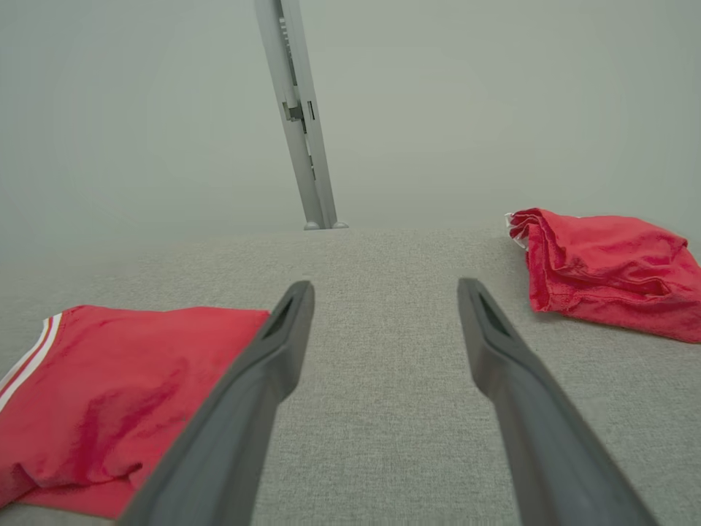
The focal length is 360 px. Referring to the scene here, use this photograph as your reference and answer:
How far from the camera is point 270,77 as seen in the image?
0.710 m

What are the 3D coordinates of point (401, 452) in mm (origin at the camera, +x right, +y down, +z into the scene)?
(32, 119, 225)

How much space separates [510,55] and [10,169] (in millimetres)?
1151

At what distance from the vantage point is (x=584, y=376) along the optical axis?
0.246 meters

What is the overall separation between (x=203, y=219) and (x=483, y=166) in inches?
25.96

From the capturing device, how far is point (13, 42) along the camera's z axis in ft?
2.411

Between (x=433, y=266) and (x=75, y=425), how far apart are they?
326 mm

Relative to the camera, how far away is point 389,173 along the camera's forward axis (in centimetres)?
76.1

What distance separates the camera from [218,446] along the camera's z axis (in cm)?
6.3

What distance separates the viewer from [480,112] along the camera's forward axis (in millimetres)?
671

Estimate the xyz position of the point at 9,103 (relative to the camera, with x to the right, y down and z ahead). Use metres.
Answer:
(-0.755, -0.353, 0.805)

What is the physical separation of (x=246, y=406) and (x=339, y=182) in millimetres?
750

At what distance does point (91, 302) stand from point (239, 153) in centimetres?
47.2

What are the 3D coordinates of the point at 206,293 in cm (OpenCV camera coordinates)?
(-15.7, 3.4, 40.4)

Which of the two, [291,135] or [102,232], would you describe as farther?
[102,232]

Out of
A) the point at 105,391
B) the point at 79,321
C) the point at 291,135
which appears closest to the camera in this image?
the point at 105,391

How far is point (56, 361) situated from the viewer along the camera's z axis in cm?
30.6

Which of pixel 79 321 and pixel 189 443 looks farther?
pixel 79 321

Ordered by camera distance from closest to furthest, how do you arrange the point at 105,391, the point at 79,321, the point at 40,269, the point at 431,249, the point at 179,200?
the point at 105,391
the point at 79,321
the point at 431,249
the point at 40,269
the point at 179,200

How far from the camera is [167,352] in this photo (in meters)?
0.278

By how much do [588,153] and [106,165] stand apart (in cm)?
105.0

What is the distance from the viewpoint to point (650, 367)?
0.243 metres

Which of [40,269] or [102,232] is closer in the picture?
[40,269]
